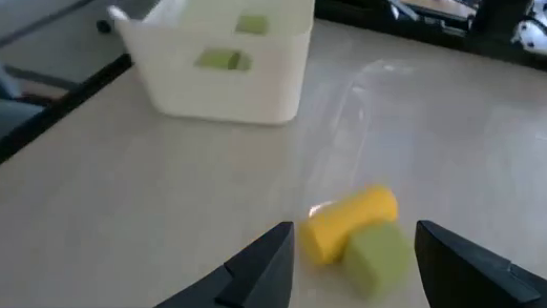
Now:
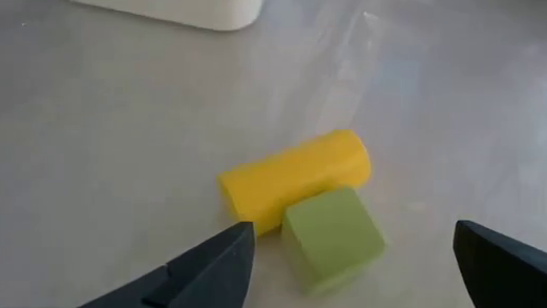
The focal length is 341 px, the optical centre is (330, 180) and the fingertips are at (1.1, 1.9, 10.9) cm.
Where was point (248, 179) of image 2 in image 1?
[324, 221]
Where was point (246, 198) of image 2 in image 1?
[323, 235]
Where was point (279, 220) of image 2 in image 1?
[342, 249]
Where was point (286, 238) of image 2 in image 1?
[348, 260]
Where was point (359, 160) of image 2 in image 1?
[391, 203]
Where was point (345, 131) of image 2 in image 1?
[378, 184]
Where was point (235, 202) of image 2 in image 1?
[317, 239]
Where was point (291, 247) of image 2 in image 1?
[352, 266]
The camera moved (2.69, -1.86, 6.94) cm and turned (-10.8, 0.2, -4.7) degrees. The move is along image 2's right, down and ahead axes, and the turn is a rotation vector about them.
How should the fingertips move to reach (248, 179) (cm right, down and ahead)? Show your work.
In image 1: (324, 221)
Lens distortion: small
Without the rotation = (324, 221) rotated by (10.8, -0.2, 4.7) degrees = (322, 156)
Shift in x = 322 - 248 = 74 px
Pixels from centre = 322 - 330 = -8 px
Depth = (focal length * move right - pixels from centre * move ahead) / shift = (341 * 2.69 - (-8) * 6.94) / 74 = (917.29 - (-55.52)) / 74 = 972.81 / 74 = 13.1 cm
Right of the camera = (x - centre x) * depth / focal length = (248 - 330) * 13.1 / 341 = -3.2 cm
Down from the camera = (y - centre y) * depth / focal length = (179 - 180) * 13.1 / 341 = 0.0 cm
From the fingertips = (right, down, depth) - fingertips = (-3.2, 0.0, 13.1) - (1.1, 1.9, 10.9) = (-4.3, -1.9, 2.2) cm
Between the fingers? no
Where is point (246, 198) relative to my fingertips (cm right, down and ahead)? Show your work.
In image 1: (323, 235)
Lens distortion: small
Without the rotation = (323, 235) rotated by (10.8, -0.2, 4.7) degrees = (320, 170)
Shift in x = 320 - 246 = 74 px
Pixels from centre = 320 - 330 = -10 px
Depth = (focal length * move right - pixels from centre * move ahead) / shift = (341 * 2.69 - (-10) * 6.94) / 74 = (917.29 - (-69.4)) / 74 = 986.69 / 74 = 13.3 cm
Right of the camera = (x - centre x) * depth / focal length = (246 - 330) * 13.3 / 341 = -3.3 cm
Down from the camera = (y - centre y) * depth / focal length = (198 - 180) * 13.3 / 341 = 0.7 cm
From the fingertips = (right, down, depth) - fingertips = (-3.3, 0.7, 13.3) - (1.1, 1.9, 10.9) = (-4.4, -1.2, 2.4) cm
Between the fingers? no
